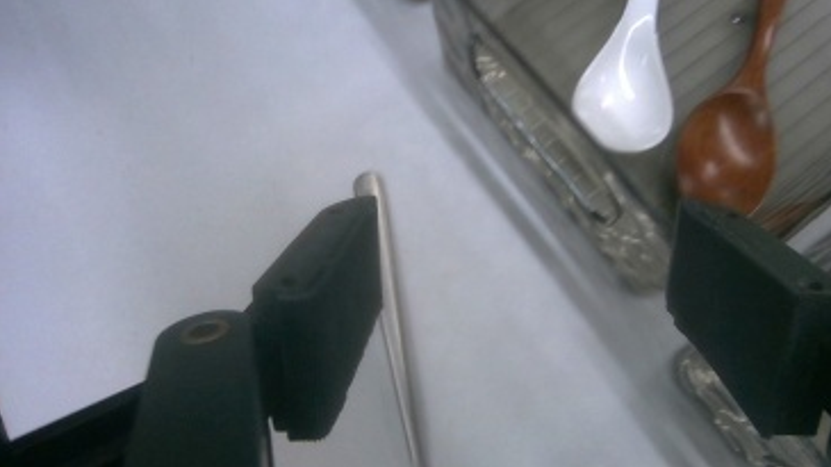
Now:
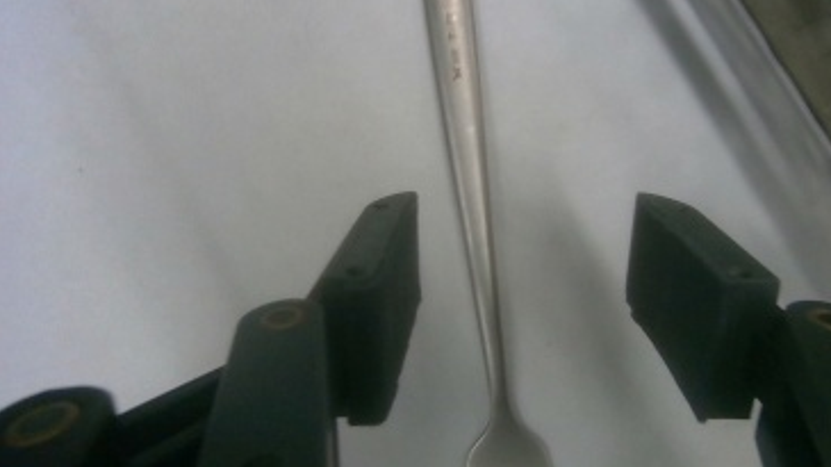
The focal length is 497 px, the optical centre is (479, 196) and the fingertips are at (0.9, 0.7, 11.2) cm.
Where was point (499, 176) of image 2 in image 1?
[409, 310]
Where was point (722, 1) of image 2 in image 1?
[540, 188]
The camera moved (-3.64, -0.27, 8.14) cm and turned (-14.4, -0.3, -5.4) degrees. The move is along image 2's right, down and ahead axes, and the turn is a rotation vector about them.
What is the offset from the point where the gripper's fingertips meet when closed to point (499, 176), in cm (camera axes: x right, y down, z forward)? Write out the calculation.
In image 1: (409, 310)
Lens distortion: small
With the camera's turn undone = (409, 310) rotated by (14.4, 0.3, 5.4) degrees = (409, 177)
Shift in x = 409 - 499 = -90 px
Pixels from centre = 409 - 479 = -70 px
Depth = (focal length * move right - pixels from centre * move ahead) / shift = (497 * (-3.64) - (-70) * 8.14) / (-90) = (-1809.08 - (-569.8)) / (-90) = -1239.28 / (-90) = 13.8 cm
Right of the camera = (x - centre x) * depth / focal length = (499 - 479) * 13.8 / 497 = 0.6 cm
Down from the camera = (y - centre y) * depth / focal length = (176 - 196) * 13.8 / 497 = -0.6 cm
From the fingertips = (right, down, depth) - fingertips = (0.6, -0.6, 13.8) - (0.9, 0.7, 11.2) = (-0.3, -1.3, 2.6) cm
If I closed now, would that point be between the fingertips? no
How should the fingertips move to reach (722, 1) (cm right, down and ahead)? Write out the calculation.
In image 1: (540, 188)
Lens distortion: small
With the camera's turn undone = (540, 188) rotated by (14.4, 0.3, 5.4) degrees = (551, 66)
Shift in x = 551 - 722 = -171 px
Pixels from centre = 551 - 479 = 72 px
Depth = (focal length * move right - pixels from centre * move ahead) / shift = (497 * (-3.64) - 72 * 8.14) / (-171) = (-1809.08 - 586.08) / (-171) = -2395.16 / (-171) = 14.0 cm
Right of the camera = (x - centre x) * depth / focal length = (722 - 479) * 14.0 / 497 = 6.8 cm
Down from the camera = (y - centre y) * depth / focal length = (1 - 196) * 14.0 / 497 = -5.5 cm
From the fingertips = (right, down, depth) - fingertips = (6.8, -5.5, 14.0) - (0.9, 0.7, 11.2) = (5.9, -6.2, 2.8) cm
If I closed now, would that point be between the fingertips? no
